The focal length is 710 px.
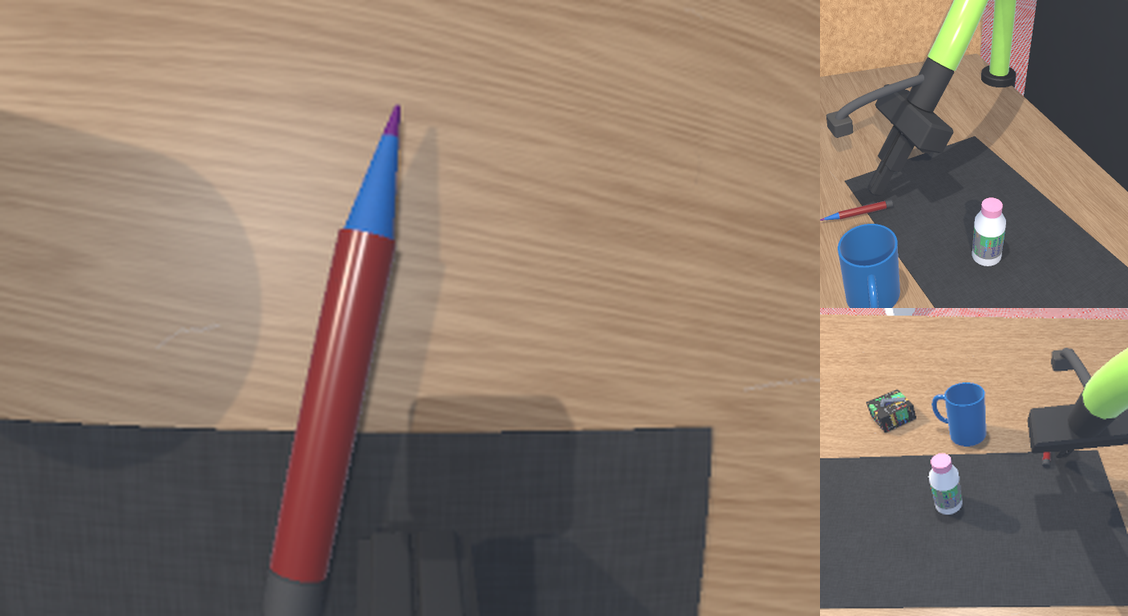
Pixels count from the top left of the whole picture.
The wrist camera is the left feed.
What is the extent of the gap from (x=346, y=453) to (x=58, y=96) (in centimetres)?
11.7

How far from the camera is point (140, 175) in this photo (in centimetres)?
16.5

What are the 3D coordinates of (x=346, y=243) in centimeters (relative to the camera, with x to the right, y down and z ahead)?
(-1.4, -1.4, 15.3)

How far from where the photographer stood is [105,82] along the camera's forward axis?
16.5cm

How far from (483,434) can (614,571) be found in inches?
1.96

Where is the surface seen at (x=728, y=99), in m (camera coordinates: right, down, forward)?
(0.086, -0.057, 0.174)

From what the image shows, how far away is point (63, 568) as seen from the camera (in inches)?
6.25

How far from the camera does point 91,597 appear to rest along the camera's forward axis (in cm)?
15.9

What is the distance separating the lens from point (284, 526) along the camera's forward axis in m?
0.151

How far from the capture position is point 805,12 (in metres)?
0.176

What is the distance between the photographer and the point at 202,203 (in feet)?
0.543

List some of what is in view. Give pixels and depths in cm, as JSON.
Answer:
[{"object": "marker", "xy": [334, 394], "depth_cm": 15.1}]

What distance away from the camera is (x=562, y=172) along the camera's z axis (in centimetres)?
17.0
